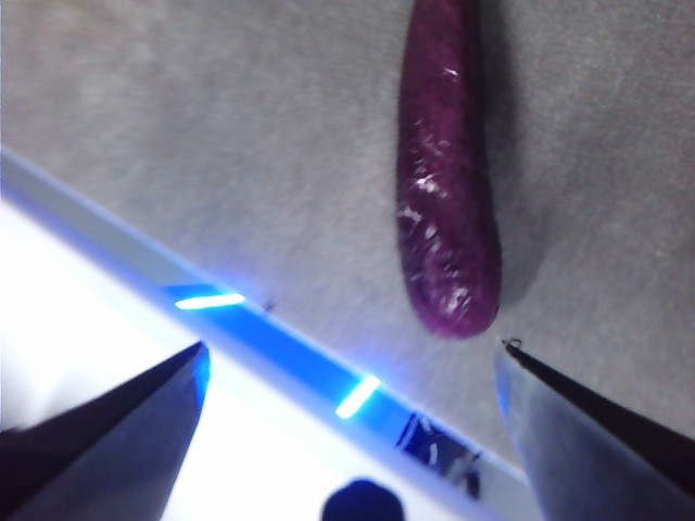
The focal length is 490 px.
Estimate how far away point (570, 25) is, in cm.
19.9
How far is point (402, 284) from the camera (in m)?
0.233
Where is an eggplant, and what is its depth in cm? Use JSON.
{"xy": [447, 228], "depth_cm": 18.2}
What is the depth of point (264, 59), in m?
0.247
